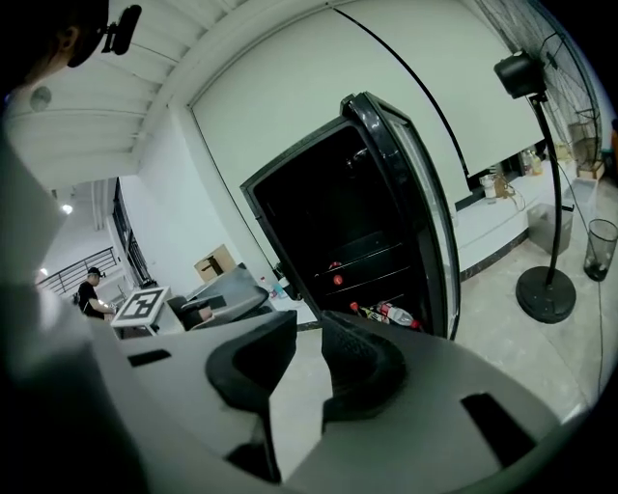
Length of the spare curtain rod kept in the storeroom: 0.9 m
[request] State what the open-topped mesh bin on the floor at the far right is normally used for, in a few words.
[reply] Holding trash
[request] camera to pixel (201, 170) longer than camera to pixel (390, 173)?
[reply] yes
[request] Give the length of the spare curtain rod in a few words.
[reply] 0.9 m
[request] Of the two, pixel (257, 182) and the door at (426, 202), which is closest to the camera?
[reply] the door at (426, 202)
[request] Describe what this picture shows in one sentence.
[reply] A wide-angle view past dark gripper fingers shows a bright white room with an open black fridge-like cabinet holding a few items, a black pole stand on the right, and a person in a black cap in the left background.
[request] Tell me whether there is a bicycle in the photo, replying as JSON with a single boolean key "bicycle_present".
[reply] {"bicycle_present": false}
